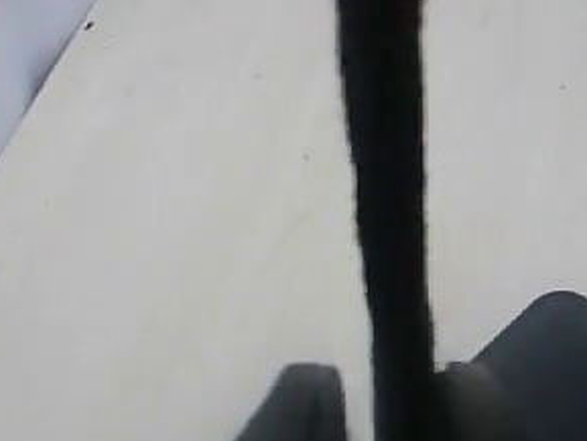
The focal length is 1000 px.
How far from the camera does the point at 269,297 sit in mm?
429

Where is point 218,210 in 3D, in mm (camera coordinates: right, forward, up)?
(-35, 473, 5)

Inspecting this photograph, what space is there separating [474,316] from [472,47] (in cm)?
17.2

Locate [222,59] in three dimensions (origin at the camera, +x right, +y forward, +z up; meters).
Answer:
(-0.038, 0.551, 0.088)

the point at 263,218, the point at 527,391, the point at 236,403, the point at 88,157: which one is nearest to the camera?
the point at 527,391

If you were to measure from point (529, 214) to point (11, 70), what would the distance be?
287 mm

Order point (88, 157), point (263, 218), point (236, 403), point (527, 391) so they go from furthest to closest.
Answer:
point (88, 157) → point (263, 218) → point (236, 403) → point (527, 391)

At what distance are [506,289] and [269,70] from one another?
200 millimetres

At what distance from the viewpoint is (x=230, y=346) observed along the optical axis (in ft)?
1.365

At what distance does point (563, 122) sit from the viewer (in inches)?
17.94

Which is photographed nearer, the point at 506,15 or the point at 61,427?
the point at 61,427

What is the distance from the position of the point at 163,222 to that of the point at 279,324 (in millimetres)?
91

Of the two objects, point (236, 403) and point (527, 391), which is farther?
point (236, 403)

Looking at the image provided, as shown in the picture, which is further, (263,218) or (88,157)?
(88,157)

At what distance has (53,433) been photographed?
0.410m

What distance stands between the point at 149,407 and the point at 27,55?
236 mm

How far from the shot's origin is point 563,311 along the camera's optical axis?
12.57 inches

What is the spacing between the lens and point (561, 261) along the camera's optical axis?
1.320 feet

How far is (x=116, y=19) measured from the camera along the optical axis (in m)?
0.603

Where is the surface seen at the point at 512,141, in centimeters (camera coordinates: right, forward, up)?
(10.2, 45.6, 3.7)

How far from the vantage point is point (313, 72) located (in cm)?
52.5

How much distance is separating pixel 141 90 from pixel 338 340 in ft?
0.698

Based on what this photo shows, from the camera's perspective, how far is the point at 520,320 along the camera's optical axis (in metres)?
0.325
